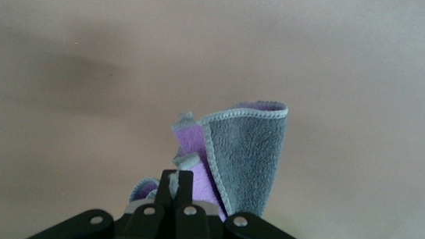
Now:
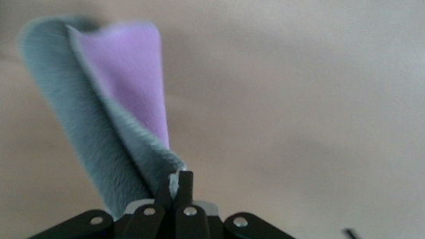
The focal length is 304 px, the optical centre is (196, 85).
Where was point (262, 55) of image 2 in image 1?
[249, 6]
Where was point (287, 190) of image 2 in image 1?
[282, 173]
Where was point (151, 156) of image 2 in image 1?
moved
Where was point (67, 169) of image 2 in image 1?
[14, 144]
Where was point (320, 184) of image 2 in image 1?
[322, 167]
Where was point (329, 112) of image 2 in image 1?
[334, 82]
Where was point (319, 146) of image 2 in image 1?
[322, 122]
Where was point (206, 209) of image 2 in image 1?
on the gripper
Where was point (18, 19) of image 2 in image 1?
out of view
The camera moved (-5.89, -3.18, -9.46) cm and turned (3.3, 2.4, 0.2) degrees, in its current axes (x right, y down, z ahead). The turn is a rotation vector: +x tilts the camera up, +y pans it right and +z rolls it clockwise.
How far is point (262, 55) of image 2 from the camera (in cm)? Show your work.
Match in image 1: (249, 6)
Lens distortion: small
With the camera's turn undone = (249, 6) rotated by (-3.3, -2.4, -0.2) degrees = (235, 25)
Disparity in y = 25 - 55 = -30 px
Pixels from centre = 25 - 85 = -60 px
Depth = (focal length * move down - pixels from centre * move ahead) / disparity = (304 * (-3.18) - (-60) * (-9.46)) / (-30) = (-966.72 - 567.6) / (-30) = -1534.32 / (-30) = 51.1 cm
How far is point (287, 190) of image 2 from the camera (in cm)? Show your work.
Match in image 1: (282, 173)
Lens distortion: small
With the camera's turn undone = (282, 173) rotated by (-3.3, -2.4, -0.2) degrees = (270, 191)
Disparity in x = 270 - 287 = -17 px
Pixels from centre = 270 - 196 = 74 px
Depth = (focal length * move right - pixels from centre * move ahead) / disparity = (304 * (-5.89) - 74 * (-9.46)) / (-17) = (-1790.56 - (-700.04)) / (-17) = -1090.52 / (-17) = 64.1 cm
